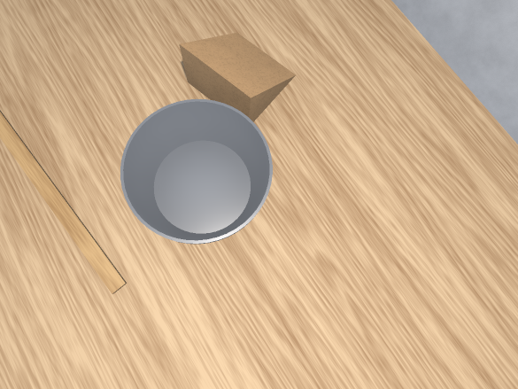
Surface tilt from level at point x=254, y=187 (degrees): 69 degrees
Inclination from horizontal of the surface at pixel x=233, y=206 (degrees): 0 degrees
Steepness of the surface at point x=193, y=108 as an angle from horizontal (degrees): 84 degrees
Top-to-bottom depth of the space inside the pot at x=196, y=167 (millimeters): 46 millimetres
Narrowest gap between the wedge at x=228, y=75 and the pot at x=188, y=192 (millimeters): 12 millimetres
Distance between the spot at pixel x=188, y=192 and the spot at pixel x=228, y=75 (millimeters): 98 millimetres
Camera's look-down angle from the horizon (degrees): 75 degrees
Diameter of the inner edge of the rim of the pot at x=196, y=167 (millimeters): 103 millimetres
